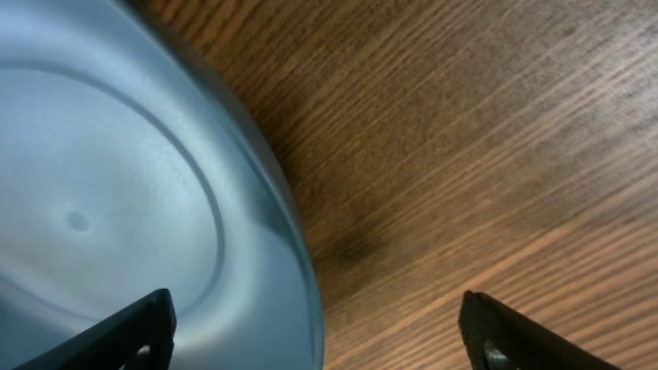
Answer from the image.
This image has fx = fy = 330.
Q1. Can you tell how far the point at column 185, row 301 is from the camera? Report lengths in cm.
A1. Approx. 13.9 centimetres.

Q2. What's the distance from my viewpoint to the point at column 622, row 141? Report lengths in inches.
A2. Approx. 3.9 inches.

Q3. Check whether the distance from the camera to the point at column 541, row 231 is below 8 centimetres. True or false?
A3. False.

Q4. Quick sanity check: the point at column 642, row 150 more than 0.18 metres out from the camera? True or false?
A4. False.

